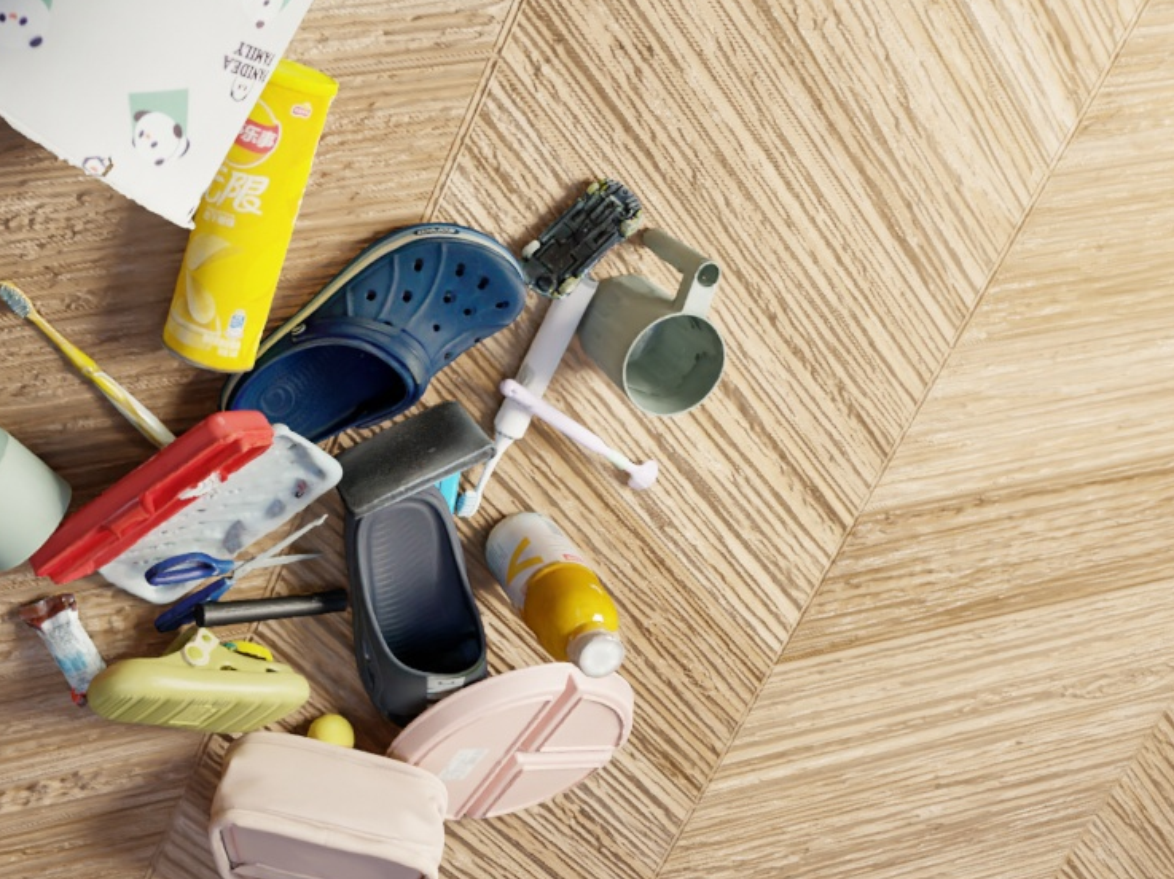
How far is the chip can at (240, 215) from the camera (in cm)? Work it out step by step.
Edges: (294, 60), (201, 368)
Real size across the line of sight ≈ 22.3 cm
Apparent size = √((294 - 201)² + (368 - 60)²) = 322 px
Focal length ≈ 1460 px
Depth = focal length × real size / apparent size = 1460 × 22.3 / 322 = 101.1 cm
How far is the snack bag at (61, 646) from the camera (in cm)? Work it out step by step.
Edges: (24, 605), (85, 703)
Real size across the line of sight ≈ 9.1 cm
Apparent size = √((85 - 24)² + (703 - 605)²) = 115 px
Depth = focal length × real size / apparent size = 1460 × 9.1 / 115 = 115.5 cm
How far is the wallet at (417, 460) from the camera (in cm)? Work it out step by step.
Edges: (337, 488), (479, 425)
Real size across the line of sight ≈ 11.8 cm
Apparent size = √((479 - 337)² + (488 - 425)²) = 155 px
Depth = focal length × real size / apparent size = 1460 × 11.8 / 155 = 111.1 cm
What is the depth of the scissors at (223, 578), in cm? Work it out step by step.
Edges: (155, 627), (325, 514)
Real size across the line of sight ≈ 15.9 cm
Apparent size = √((325 - 155)² + (627 - 514)²) = 204 px
Depth = focal length × real size / apparent size = 1460 × 15.9 / 204 = 113.8 cm
